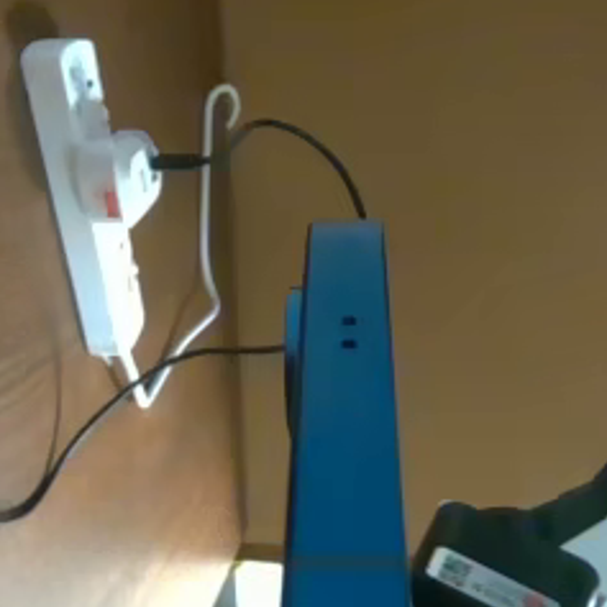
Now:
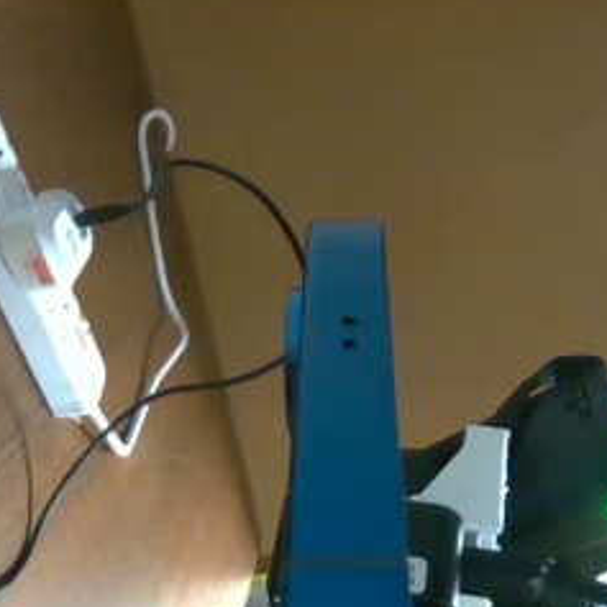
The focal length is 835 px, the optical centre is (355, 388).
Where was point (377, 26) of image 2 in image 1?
[455, 44]
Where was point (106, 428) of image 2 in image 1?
[136, 379]
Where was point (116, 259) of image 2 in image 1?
[168, 215]
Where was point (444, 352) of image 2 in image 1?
[462, 370]
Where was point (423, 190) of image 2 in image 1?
[471, 209]
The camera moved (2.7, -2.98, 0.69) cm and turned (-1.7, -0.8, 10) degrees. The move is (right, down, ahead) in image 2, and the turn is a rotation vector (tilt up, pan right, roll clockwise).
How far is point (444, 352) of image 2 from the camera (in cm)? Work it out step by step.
In image 1: (462, 370)
Lens distortion: small
Without the rotation = (462, 370) rotated by (1.7, 0.8, -10) degrees = (467, 326)
Shift in y = 326 - 352 = -26 px
Pixels from centre = 326 - 388 = -62 px
Depth = (focal length * move down - pixels from centre * move ahead) / shift = (835 * (-2.98) - (-62) * 0.69) / (-26) = (-2488.3 - (-42.78)) / (-26) = -2445.52 / (-26) = 94.1 cm
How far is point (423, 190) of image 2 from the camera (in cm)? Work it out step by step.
In image 1: (471, 209)
Lens distortion: small
Without the rotation = (471, 209) rotated by (1.7, 0.8, -10) degrees = (448, 164)
Shift in y = 164 - 190 = -26 px
Pixels from centre = 164 - 388 = -224 px
Depth = (focal length * move down - pixels from centre * move ahead) / shift = (835 * (-2.98) - (-224) * 0.69) / (-26) = (-2488.3 - (-154.56)) / (-26) = -2333.74 / (-26) = 89.8 cm
